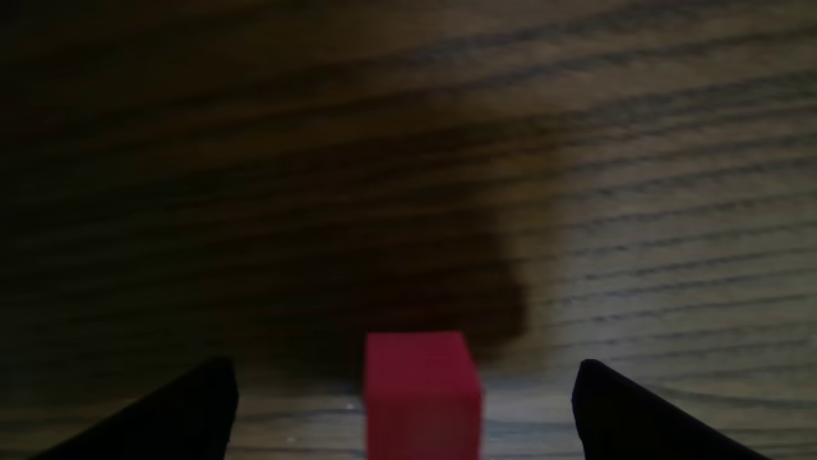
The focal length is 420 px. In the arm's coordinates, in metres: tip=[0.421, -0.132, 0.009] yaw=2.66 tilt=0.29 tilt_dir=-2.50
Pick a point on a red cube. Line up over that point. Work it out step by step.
Red cube: at (424, 396)
Where the gripper would land: (400, 384)
Gap right in the picture ≈ 0.003 m
Gap up in the picture ≈ 0.009 m (measured parallel to the ground, though from here the point appears below the landing spot)
Picture right, in the arm's axes = (cos(yaw), sin(yaw)) = (cos(2.66), sin(2.66)) = (-0.886, 0.463)
Picture up, in the arm's axes = (-sin(yaw), cos(yaw)) = (-0.463, -0.886)
Move = gap right × picture right + gap up × picture up = 0.003 × (-0.886, 0.463) + 0.009 × (-0.463, -0.886) = (-0.007, -0.007) m
Goal = tip + move = (0.421, -0.132) + (-0.007, -0.007) = (0.414, -0.139) m
Distance to move = √((-0.007)² + (-0.007)²) = 0.010 m
Already lined up (within 0.02 m)? 0.010 < 0.02, so yes
